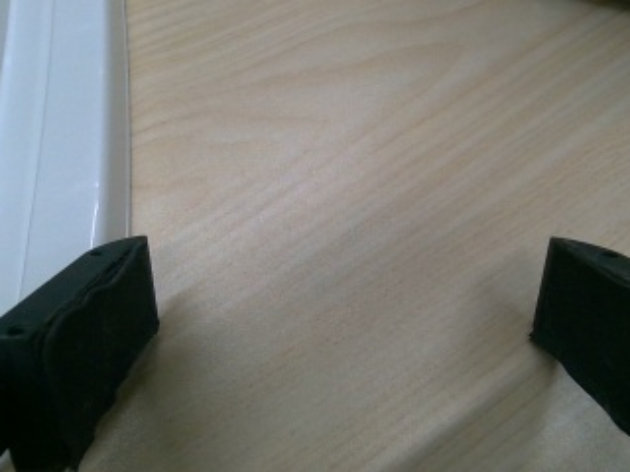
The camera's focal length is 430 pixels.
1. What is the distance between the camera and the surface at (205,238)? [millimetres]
114 mm
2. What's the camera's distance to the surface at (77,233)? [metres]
0.112 m
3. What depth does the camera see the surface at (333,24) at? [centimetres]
15.1 cm
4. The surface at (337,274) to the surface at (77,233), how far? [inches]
2.7 in
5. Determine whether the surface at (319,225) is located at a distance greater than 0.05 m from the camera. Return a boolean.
true
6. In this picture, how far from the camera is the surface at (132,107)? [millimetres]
134 mm
